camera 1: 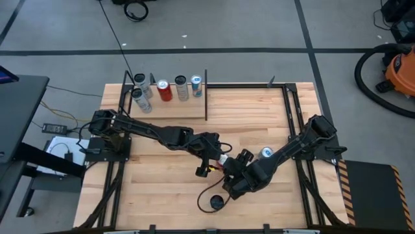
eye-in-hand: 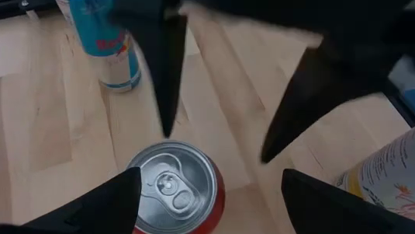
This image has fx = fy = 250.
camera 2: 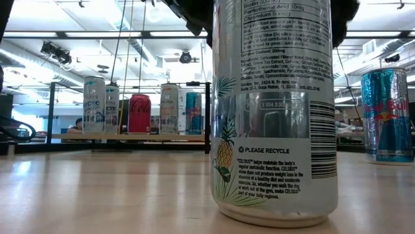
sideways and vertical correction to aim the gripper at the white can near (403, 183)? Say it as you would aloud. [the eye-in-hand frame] Thirteen centimetres right, then three centimetres down
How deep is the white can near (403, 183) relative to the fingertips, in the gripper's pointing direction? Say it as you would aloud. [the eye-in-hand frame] Five centimetres
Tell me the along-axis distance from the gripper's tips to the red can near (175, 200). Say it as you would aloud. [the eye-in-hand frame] Two centimetres
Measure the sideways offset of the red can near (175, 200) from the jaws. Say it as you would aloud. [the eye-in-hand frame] Two centimetres left
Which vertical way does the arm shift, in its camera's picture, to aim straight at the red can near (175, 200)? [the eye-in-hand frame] Down
